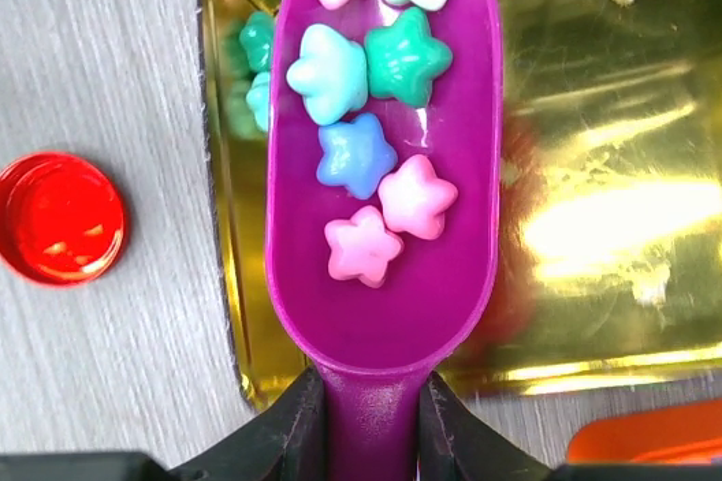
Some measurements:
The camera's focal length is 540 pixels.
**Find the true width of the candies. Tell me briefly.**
20 mm wide.

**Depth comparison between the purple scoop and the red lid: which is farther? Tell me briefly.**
the red lid

